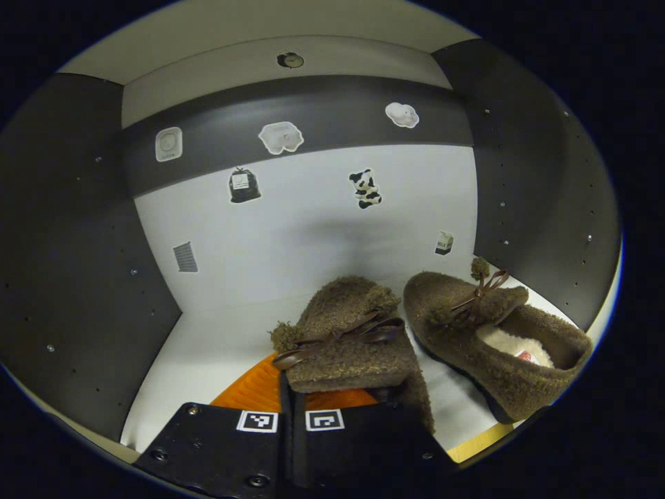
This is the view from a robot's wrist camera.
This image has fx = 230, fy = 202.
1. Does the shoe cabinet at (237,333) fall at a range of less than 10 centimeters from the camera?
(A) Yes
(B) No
(B)
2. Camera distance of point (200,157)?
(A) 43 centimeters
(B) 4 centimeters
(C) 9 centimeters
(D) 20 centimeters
(D)
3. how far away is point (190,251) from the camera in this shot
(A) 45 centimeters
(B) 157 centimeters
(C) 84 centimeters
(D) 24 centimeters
(D)
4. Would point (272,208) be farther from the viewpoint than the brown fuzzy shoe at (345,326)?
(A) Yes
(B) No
(A)
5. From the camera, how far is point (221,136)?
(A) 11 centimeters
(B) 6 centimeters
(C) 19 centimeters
(C)
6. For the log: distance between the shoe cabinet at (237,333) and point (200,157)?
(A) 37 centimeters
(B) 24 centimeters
(B)
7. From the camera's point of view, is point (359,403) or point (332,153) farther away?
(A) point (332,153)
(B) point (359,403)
(A)
